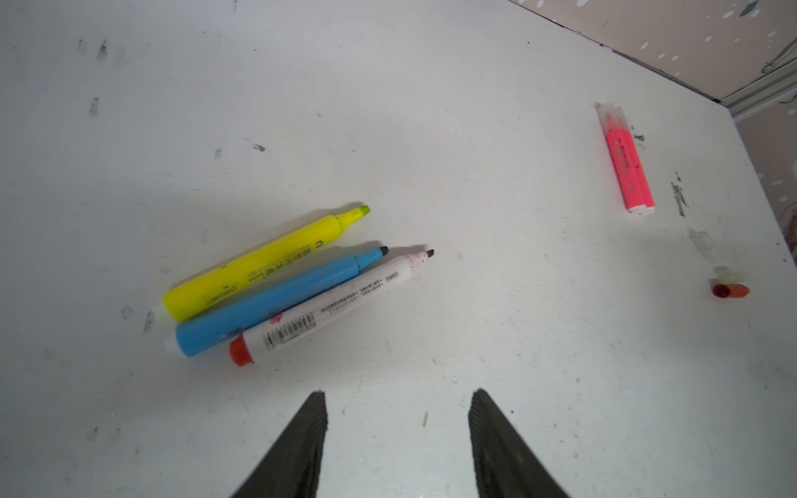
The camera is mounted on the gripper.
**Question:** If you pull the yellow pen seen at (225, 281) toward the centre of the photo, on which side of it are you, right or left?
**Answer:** right

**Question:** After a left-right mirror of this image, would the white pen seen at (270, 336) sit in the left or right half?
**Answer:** right

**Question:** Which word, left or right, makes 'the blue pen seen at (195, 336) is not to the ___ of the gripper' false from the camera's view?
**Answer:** left

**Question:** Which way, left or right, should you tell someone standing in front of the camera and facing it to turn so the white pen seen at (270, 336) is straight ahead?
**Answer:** right

